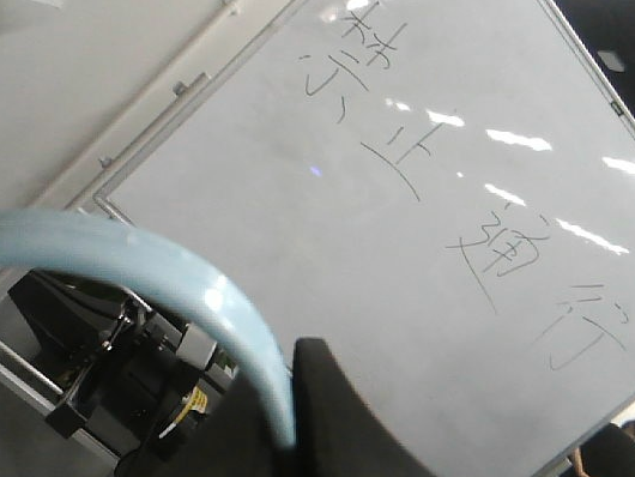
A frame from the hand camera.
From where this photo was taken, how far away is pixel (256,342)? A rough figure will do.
about 4 inches

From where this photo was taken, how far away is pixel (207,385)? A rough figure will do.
about 18 inches

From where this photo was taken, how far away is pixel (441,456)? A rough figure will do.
about 57 inches

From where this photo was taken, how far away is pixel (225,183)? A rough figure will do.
about 46 inches

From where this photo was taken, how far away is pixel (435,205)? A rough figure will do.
about 48 inches

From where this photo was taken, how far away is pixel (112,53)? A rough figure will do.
about 55 inches

